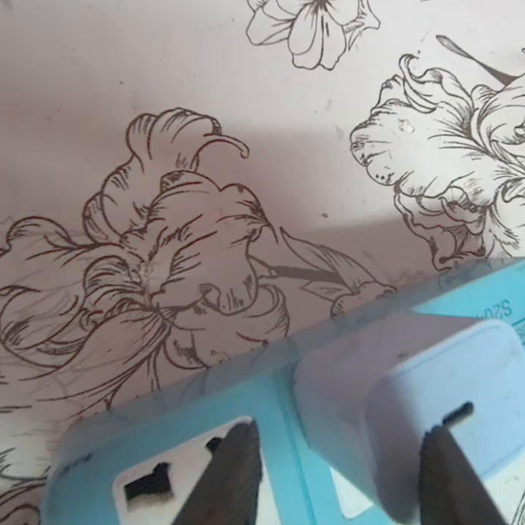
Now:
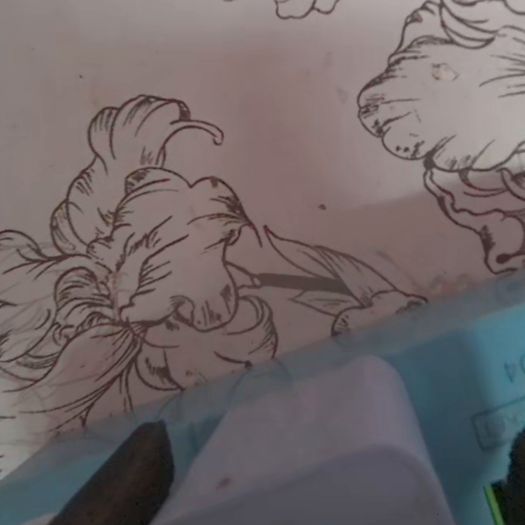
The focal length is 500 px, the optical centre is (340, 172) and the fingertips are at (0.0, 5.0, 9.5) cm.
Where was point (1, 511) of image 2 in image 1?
[100, 462]
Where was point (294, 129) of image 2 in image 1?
[304, 153]
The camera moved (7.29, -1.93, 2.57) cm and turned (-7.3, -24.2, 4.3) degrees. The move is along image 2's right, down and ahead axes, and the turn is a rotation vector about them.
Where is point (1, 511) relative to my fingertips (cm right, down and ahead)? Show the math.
Match in image 1: (100, 462)
Lens distortion: small
With the camera's turn undone = (100, 462) rotated by (7.3, 24.2, -4.3) degrees = (351, 368)
Shift in x = 351 − 1 = 350 px
Pixels from centre = 351 − 340 = 11 px
Depth = (focal length × move right − pixels from centre × move ahead) ÷ shift = (500 × 7.29 − 11 × 2.57) ÷ 350 = (3645 − 28.27) ÷ 350 = 3616.73 ÷ 350 = 10.3 cm
Right of the camera ≈ -7.0 cm
Down from the camera ≈ 6.6 cm
From the fingertips = (right, down, depth) − fingertips = (-7.0, 6.6, 10.3) − (0.0, 5.0, 9.5) = (-7.0, 1.6, 0.8) cm
If I closed now, would that point be between the fingertips? no
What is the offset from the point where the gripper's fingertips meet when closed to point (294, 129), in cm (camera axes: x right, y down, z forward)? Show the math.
Match in image 1: (304, 153)
Lens distortion: small
With the camera's turn undone = (304, 153) rotated by (7.3, 24.2, -4.3) degrees = (520, 79)
Shift in x = 520 − 294 = 226 px
Pixels from centre = 520 − 340 = 180 px
Depth = (focal length × move right − pixels from centre × move ahead) ÷ shift = (500 × 7.29 − 180 × 2.57) ÷ 226 = (3645 − 462.6) ÷ 226 = 3182.4 ÷ 226 = 14.1 cm
Right of the camera = (x − centre x) × depth ÷ focal length = (294 − 340) × 14.1 ÷ 500 = -1.3 cm
Down from the camera = (y − centre y) × depth ÷ focal length = (129 − 172) × 14.1 ÷ 500 = -1.2 cm
From the fingertips = (right, down, depth) − fingertips = (-1.3, -1.2, 14.1) − (0.0, 5.0, 9.5) = (-1.3, -6.2, 4.6) cm
If I closed now, would that point be between the fingertips? no
